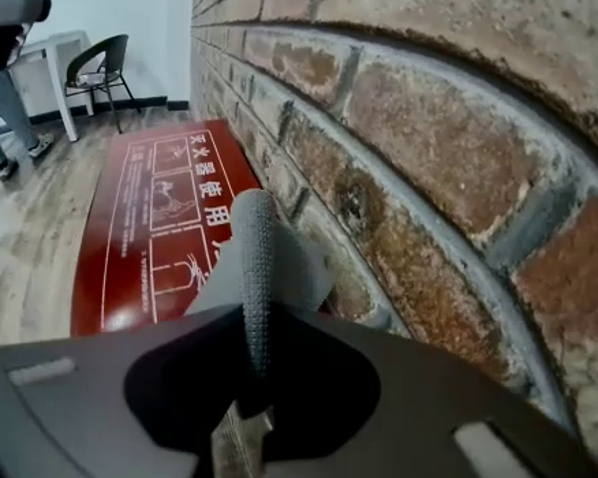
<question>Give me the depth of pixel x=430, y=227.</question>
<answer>roughly 96 mm</answer>
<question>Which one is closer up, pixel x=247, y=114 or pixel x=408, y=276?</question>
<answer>pixel x=408, y=276</answer>
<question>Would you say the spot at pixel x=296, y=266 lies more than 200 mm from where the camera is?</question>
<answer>no</answer>
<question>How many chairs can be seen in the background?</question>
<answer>There is one chair in the background.</answer>
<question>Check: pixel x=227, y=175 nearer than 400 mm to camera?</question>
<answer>yes</answer>
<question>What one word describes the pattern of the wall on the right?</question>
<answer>Brick</answer>
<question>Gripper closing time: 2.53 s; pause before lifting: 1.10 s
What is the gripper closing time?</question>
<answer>The gripper closing time is 2.53 s.</answer>
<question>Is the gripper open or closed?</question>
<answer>The gripper is closed.</answer>
